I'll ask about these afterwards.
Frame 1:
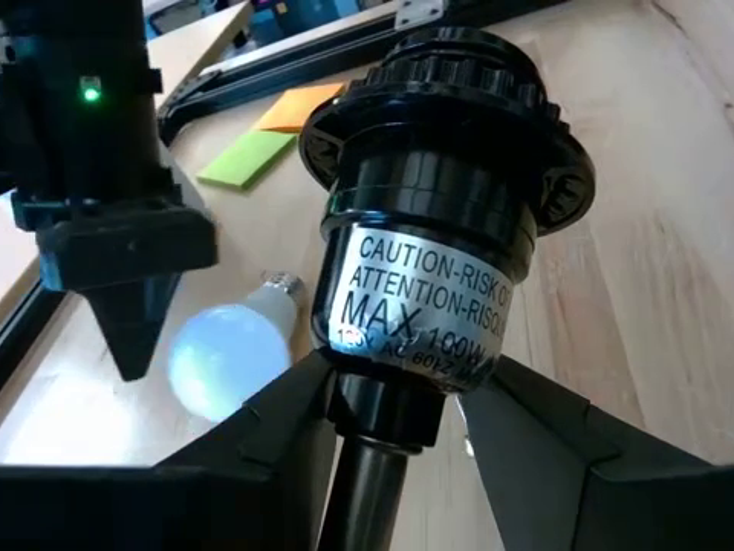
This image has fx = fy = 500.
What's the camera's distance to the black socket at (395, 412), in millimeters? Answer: 81 millimeters.
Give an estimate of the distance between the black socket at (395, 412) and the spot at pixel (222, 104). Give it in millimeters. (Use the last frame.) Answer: 577 millimeters.
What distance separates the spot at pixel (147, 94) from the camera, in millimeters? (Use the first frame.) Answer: 212 millimeters.
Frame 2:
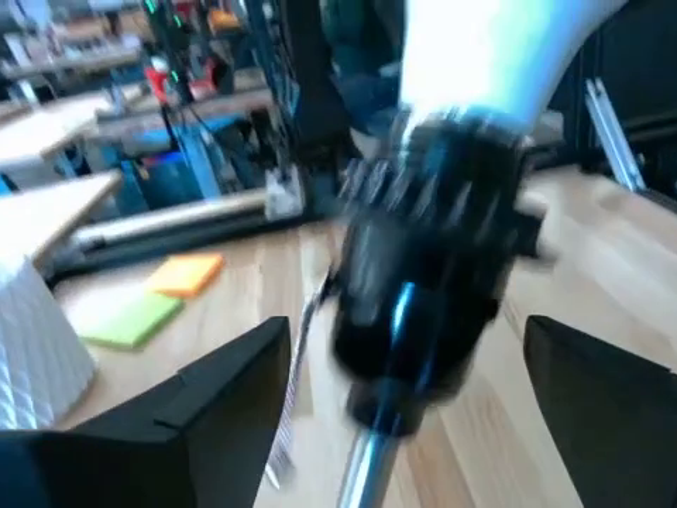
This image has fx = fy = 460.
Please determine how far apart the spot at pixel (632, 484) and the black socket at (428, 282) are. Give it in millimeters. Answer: 53 millimeters.
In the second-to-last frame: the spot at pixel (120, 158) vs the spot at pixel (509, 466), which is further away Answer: The spot at pixel (120, 158).
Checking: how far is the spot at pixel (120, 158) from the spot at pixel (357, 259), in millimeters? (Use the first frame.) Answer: 167 millimeters.
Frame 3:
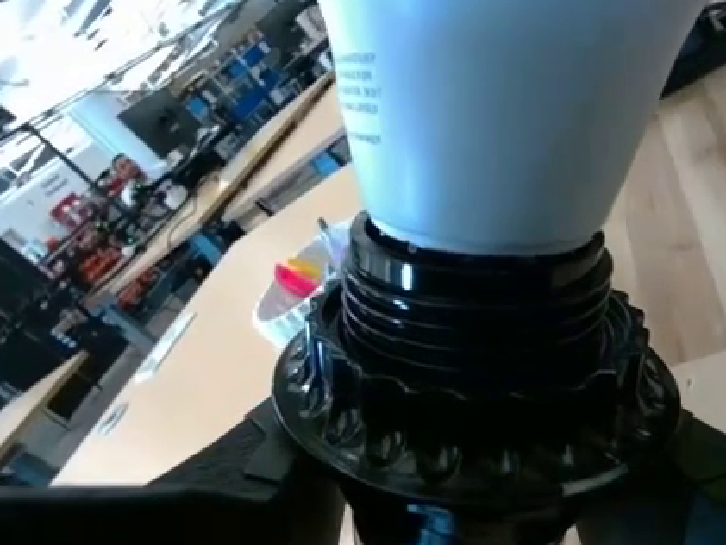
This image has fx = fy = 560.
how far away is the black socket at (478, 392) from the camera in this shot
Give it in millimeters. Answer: 66 millimeters.
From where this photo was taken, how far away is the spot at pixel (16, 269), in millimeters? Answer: 3665 millimeters.
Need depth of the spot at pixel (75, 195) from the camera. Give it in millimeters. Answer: 4363 millimeters.
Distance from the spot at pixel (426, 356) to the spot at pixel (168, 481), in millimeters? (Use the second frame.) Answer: 64 millimeters.
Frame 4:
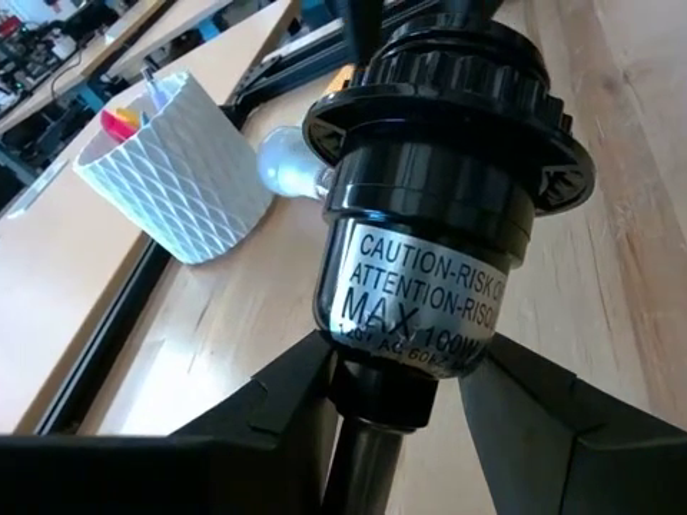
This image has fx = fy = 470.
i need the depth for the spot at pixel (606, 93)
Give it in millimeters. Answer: 292 millimeters.
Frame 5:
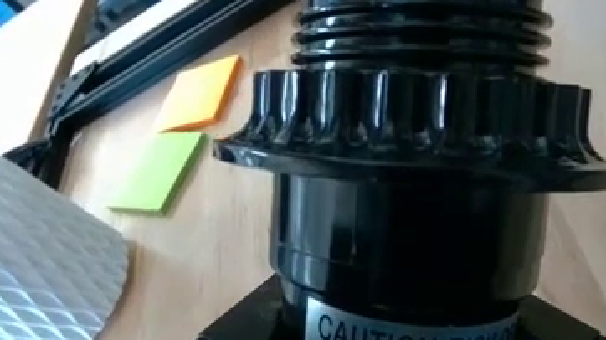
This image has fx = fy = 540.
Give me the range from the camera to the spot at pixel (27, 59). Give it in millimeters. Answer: 937 millimeters.
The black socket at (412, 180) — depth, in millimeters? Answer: 63 millimeters.
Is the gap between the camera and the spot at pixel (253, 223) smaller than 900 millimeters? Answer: Yes.
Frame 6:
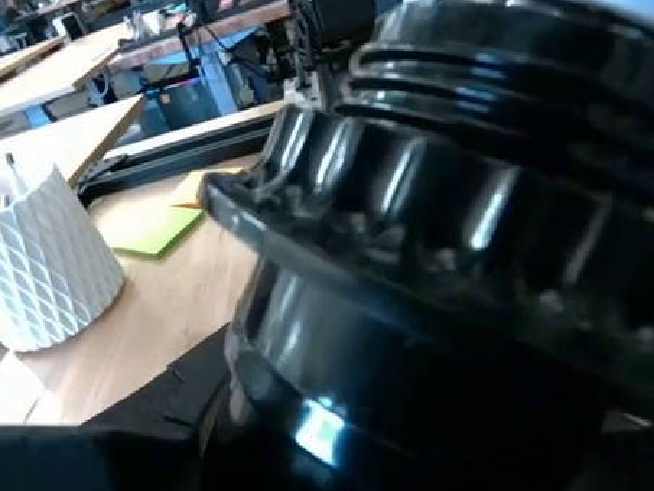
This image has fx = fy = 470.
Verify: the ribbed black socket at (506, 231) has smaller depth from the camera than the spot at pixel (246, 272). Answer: Yes.
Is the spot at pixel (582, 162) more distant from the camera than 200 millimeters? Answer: No.
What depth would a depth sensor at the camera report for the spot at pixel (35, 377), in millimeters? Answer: 347 millimeters.
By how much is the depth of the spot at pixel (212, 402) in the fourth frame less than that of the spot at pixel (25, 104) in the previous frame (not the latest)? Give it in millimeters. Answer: 515 millimeters.
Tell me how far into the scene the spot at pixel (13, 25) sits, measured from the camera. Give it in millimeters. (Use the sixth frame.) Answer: 3784 millimeters.
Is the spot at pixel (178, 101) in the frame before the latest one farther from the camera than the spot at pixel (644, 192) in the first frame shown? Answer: Yes.
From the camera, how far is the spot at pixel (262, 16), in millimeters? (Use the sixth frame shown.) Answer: 1890 millimeters.
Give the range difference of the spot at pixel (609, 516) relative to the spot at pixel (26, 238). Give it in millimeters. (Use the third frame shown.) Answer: -4171 millimeters.
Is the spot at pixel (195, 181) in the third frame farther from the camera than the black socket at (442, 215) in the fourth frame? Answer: Yes.
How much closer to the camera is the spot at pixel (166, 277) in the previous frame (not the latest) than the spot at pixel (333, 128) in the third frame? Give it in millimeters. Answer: 1922 millimeters.
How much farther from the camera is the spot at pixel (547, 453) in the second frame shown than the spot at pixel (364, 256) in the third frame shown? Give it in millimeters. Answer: 191 millimeters.
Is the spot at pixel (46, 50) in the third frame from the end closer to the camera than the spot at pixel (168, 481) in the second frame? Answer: No.
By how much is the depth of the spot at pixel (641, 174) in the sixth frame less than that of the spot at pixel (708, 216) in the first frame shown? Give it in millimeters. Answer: 172 millimeters.
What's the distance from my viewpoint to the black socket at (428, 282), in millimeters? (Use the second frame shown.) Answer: 104 millimeters.
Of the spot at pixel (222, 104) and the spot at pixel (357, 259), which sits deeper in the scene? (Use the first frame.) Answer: The spot at pixel (222, 104).
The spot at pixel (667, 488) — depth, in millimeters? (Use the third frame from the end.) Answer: 42 millimeters.
